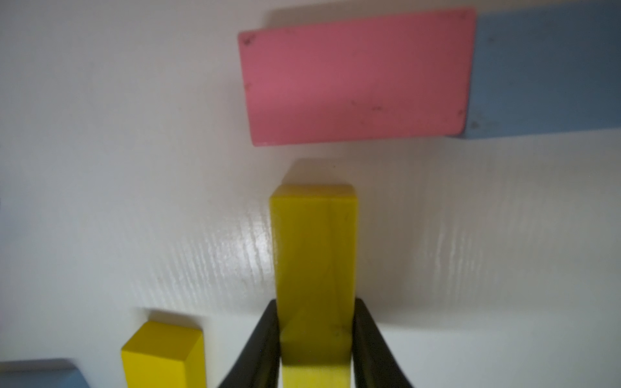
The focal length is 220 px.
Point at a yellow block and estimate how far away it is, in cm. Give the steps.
Location: (314, 242)
Opposite edges: (275, 286), (354, 286)
Size in the image = 354 − 275 = 79 px
Real size ≈ 2.8 cm
Distance = focal length × real size / size in the image = 220 × 2.8 / 79 = 7.8 cm
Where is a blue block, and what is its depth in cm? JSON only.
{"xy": [543, 73], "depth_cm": 5.7}
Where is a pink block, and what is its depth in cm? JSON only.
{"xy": [356, 77], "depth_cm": 6.0}
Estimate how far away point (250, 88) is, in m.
0.063
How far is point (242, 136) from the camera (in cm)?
7.9
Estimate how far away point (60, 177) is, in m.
0.089
